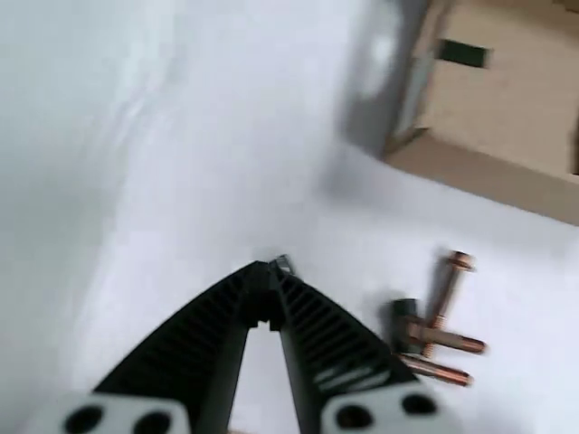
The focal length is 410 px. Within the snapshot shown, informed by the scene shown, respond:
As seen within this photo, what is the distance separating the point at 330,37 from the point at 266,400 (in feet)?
0.862

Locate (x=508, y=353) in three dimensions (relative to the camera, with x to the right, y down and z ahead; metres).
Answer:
(0.149, 0.094, 0.280)

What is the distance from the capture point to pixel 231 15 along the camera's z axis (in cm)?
30.9

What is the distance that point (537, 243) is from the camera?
0.985 ft

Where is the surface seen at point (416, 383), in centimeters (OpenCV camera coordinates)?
(2.5, 3.3, 8.2)

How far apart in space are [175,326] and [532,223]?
0.290 metres

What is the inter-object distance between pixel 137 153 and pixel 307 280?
14.3 cm

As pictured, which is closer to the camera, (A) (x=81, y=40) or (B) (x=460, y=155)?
(B) (x=460, y=155)

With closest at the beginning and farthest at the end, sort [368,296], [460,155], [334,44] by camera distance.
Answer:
[460,155]
[368,296]
[334,44]

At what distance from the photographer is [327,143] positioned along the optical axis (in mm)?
296

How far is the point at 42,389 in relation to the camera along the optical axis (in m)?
0.241

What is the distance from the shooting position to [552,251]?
0.300m

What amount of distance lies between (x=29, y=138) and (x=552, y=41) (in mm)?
404

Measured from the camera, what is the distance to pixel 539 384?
27.9 centimetres

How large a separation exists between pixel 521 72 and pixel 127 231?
321 mm

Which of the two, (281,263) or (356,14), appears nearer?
(281,263)

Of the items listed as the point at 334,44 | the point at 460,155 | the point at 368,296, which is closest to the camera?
the point at 460,155

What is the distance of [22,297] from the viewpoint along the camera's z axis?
249 millimetres

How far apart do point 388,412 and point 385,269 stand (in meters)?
0.214

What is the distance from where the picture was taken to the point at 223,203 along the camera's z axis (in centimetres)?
27.8

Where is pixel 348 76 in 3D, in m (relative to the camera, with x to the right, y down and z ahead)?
(0.044, -0.107, 0.310)

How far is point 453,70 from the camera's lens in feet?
1.048
